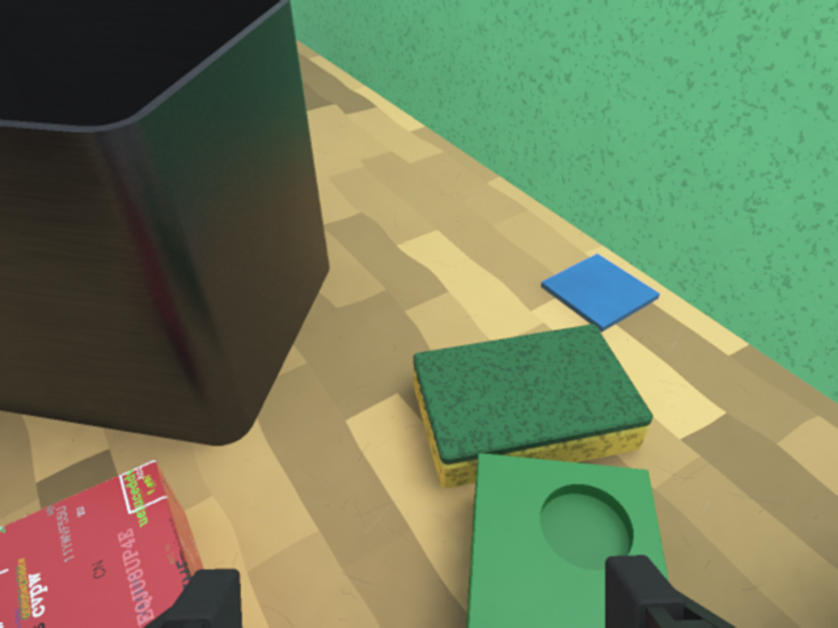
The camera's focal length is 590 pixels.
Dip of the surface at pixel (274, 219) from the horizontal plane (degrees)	90
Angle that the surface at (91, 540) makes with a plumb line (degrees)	90
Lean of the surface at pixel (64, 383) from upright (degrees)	0
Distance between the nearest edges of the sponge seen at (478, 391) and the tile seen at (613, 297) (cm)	2.3
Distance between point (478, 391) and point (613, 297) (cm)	12.4
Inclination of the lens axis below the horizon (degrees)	43
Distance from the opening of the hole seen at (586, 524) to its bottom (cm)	0.7
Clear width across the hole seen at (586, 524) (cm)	3.2
